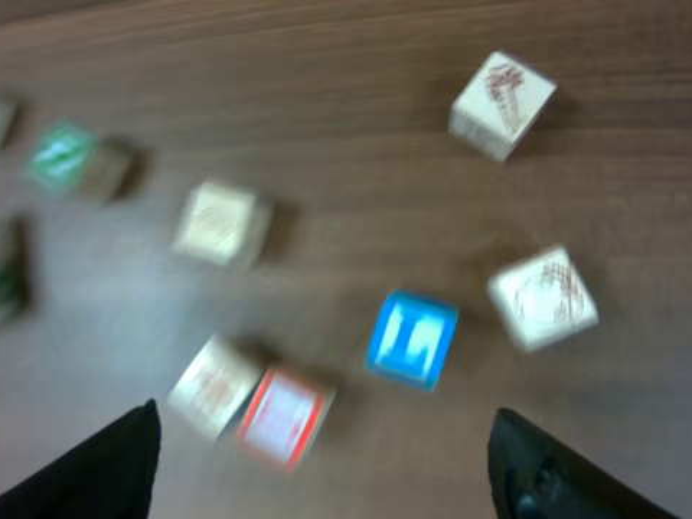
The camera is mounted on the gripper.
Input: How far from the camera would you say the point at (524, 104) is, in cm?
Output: 19.9
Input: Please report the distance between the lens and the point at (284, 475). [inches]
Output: 8.9
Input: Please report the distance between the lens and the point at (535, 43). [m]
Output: 0.231
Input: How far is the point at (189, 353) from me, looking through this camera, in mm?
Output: 241
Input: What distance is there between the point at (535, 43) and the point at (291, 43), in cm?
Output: 12.4
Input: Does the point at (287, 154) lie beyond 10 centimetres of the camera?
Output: Yep
